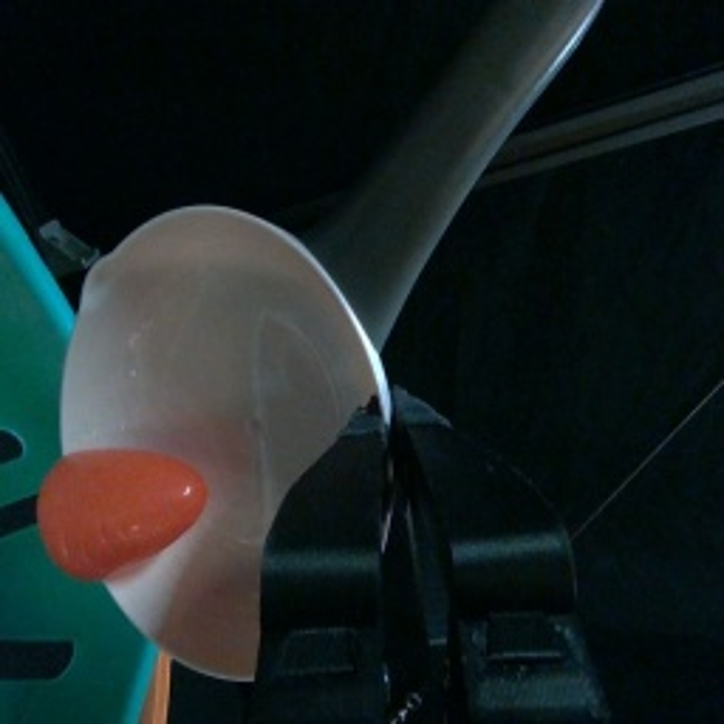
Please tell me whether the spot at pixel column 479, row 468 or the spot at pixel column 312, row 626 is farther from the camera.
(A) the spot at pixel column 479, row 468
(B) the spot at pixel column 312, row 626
(A)
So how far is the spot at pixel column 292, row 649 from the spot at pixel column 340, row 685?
0.009 m
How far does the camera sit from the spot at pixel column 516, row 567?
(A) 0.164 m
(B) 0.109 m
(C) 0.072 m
(C)
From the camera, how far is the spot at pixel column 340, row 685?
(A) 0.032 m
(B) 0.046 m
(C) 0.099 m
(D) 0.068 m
(D)
